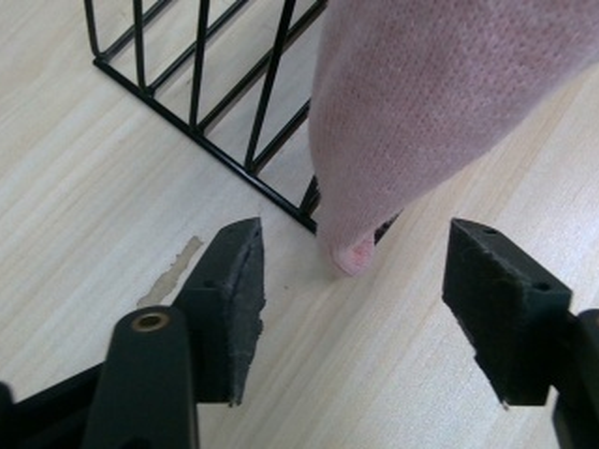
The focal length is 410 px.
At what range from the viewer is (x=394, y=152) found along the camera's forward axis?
88 mm

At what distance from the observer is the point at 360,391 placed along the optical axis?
16.7cm

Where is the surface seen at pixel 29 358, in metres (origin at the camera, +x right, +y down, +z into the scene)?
(-0.112, 0.056, 0.174)

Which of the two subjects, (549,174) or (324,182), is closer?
(324,182)

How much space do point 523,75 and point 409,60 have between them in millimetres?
20

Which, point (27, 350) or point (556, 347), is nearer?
point (556, 347)

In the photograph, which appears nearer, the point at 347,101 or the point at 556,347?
the point at 556,347

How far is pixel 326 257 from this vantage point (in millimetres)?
152

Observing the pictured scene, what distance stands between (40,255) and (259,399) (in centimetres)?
11.5

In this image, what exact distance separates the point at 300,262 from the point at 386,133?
0.102 meters

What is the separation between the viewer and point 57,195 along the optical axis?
0.190 m

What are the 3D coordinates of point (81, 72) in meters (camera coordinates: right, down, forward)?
(-0.107, -0.075, 0.205)

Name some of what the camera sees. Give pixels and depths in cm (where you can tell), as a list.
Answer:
- rack [204, 103]
- cloth [429, 103]: 7.5 cm

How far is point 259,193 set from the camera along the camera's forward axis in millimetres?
187

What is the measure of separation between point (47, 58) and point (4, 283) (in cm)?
11.1

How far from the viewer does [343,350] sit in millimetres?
171

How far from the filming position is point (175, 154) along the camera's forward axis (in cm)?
19.3

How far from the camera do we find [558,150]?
189mm
